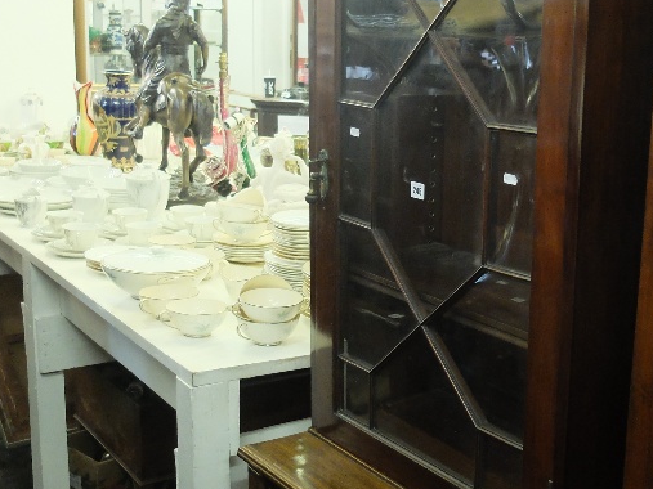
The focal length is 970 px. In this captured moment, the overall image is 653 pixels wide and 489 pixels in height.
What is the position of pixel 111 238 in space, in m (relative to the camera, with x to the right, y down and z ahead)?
(-0.57, -0.01, 2.72)

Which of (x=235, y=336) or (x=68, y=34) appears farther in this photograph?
(x=68, y=34)

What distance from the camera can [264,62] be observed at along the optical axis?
32.7 feet

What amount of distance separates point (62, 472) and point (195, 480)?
3.35ft

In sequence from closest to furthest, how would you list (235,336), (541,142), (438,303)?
(541,142), (438,303), (235,336)

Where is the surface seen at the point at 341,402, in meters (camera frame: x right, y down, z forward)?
(0.03, 0.25, 1.56)

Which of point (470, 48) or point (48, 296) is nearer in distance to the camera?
point (470, 48)

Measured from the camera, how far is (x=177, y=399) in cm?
186

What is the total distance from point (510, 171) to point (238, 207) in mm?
1381

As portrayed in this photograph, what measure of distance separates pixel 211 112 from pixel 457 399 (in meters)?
1.83

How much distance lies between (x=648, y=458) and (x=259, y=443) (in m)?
0.83

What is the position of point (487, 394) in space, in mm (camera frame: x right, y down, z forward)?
(209, 196, 1250)

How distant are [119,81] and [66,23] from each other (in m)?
1.30

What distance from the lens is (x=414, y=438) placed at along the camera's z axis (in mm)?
1403

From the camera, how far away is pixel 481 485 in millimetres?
1276

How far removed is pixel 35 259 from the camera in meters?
2.59

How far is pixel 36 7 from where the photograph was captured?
4.68 metres

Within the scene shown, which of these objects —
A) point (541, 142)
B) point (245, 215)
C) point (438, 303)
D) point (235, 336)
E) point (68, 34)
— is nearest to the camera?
point (541, 142)

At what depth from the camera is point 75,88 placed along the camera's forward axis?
15.7 ft

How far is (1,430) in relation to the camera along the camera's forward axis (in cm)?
370

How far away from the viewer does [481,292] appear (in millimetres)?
1242

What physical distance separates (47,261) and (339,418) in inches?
48.6
